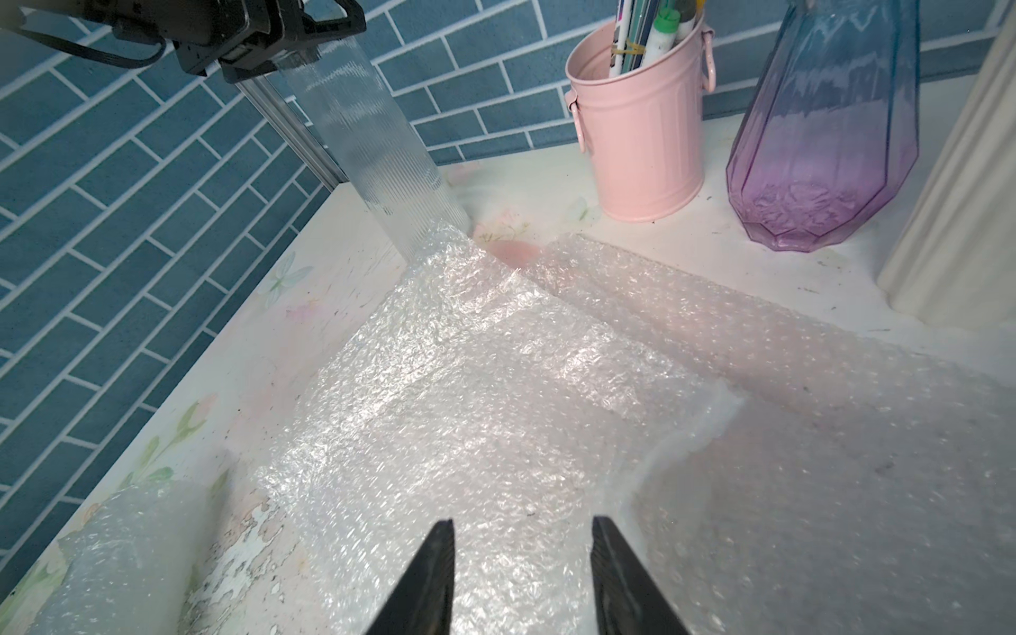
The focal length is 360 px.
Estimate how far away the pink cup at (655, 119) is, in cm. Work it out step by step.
Actual size ≈ 9.1 cm
Endpoints: (574, 123), (701, 118)
Apparent size = √((701 - 574)² + (123 - 118)²) = 127 px
Distance = focal length × actual size / apparent size = 360 × 9.1 / 127 = 25.8 cm
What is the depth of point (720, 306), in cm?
24.4
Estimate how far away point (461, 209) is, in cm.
41.1
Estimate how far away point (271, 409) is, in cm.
38.8
